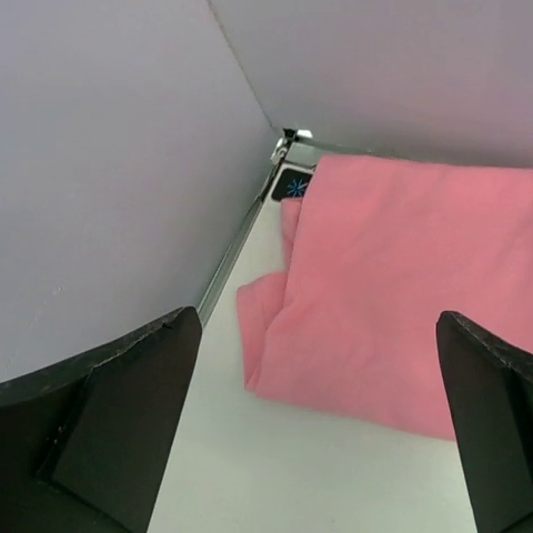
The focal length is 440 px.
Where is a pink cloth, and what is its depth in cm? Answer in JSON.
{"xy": [395, 243], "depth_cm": 33.5}
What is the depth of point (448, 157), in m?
0.369
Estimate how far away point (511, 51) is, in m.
0.248
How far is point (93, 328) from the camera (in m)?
0.307
